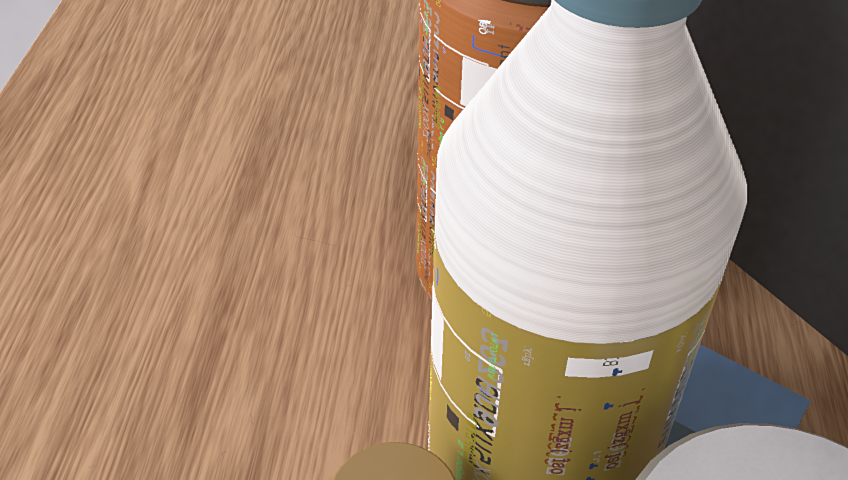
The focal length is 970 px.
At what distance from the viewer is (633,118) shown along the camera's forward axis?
0.184 metres

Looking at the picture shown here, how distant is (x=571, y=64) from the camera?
185 millimetres

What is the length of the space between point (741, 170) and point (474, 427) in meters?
0.091

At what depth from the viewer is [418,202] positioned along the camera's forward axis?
1.134ft

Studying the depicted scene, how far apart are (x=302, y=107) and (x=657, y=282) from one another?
28.6 cm

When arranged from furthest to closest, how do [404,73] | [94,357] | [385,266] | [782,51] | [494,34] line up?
[404,73] → [385,266] → [94,357] → [782,51] → [494,34]

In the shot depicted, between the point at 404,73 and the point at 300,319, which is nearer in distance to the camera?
the point at 300,319

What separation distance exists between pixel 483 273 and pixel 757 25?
177mm

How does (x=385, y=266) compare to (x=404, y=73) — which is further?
(x=404, y=73)

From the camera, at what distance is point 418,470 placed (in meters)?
0.247

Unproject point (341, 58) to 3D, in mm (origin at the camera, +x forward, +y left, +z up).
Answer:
(481, 41, 90)

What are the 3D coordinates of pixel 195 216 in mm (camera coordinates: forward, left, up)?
(401, 94, 10)

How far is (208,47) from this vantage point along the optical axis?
19.16 inches

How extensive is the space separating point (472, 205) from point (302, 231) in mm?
202

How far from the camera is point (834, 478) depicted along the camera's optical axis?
206 millimetres

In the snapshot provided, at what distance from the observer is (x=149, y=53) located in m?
0.482

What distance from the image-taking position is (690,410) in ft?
1.033

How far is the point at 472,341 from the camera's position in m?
0.224

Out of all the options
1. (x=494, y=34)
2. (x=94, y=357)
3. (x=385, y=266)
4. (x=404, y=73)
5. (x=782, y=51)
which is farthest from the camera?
(x=404, y=73)

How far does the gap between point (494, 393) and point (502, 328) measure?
24mm

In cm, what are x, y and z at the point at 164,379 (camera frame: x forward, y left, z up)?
(34.2, 9.1, -4.9)

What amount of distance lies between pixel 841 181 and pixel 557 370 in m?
0.162
